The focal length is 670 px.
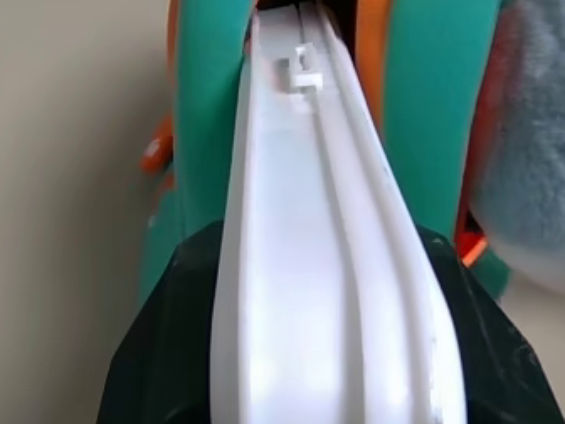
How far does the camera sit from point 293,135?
0.379ft

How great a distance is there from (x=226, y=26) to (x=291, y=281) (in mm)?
102

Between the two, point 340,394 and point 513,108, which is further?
point 513,108

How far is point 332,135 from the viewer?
0.114 m

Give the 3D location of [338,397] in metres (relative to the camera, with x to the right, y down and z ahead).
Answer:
(0.006, 0.021, 0.074)

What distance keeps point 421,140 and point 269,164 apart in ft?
0.229

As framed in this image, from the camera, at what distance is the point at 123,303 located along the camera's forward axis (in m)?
0.330

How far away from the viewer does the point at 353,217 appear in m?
0.093

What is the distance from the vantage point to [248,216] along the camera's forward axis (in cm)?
9.3

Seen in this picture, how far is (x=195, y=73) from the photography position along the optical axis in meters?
0.171

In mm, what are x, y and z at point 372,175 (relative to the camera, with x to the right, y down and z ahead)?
(14, -6, 102)

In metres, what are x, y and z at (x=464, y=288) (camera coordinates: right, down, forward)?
(0.025, 0.011, 0.093)

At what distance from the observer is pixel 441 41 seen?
160 mm

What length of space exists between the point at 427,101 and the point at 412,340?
3.83 inches

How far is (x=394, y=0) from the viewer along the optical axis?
0.528 ft

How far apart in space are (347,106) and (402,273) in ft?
0.157

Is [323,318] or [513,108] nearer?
[323,318]

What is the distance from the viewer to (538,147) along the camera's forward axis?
0.162m

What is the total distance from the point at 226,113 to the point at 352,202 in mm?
83
